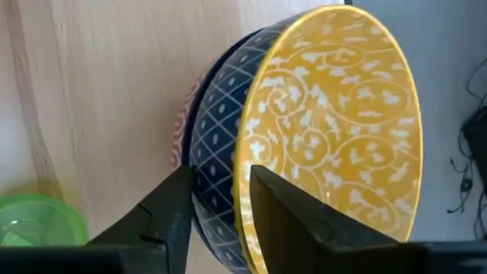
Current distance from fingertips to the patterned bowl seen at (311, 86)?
3.1 in
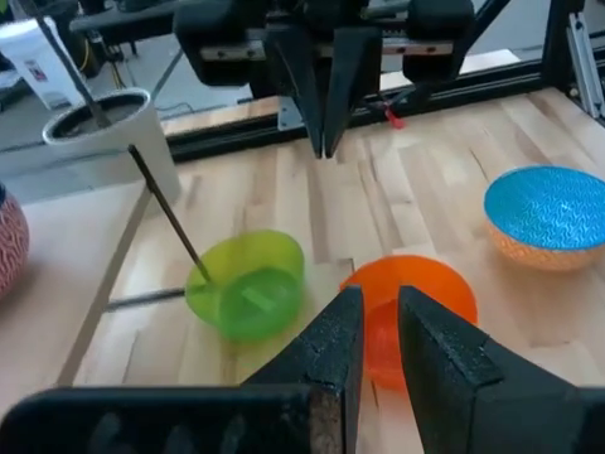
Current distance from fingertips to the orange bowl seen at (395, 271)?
10.7 in
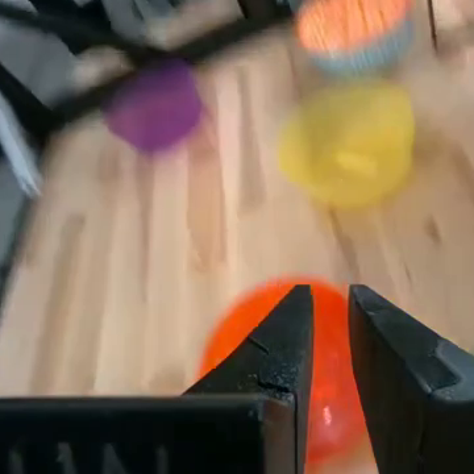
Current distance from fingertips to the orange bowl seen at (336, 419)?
7.5 in
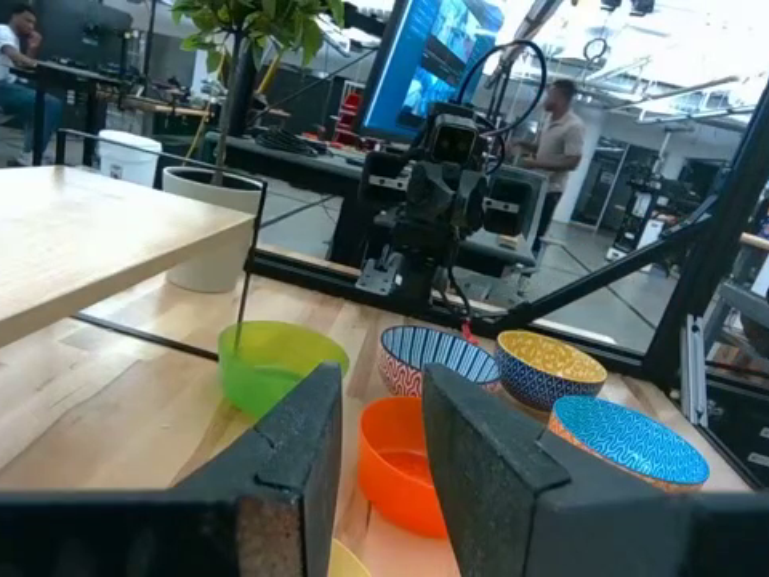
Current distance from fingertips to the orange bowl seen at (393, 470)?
9.5 in
